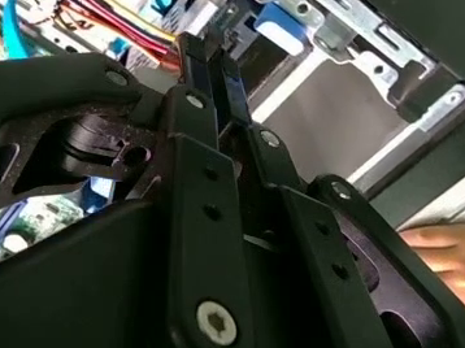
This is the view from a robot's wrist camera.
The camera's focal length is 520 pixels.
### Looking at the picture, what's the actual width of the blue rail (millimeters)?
11 mm.

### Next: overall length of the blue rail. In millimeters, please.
18 mm.

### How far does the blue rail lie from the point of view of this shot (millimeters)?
166 mm.

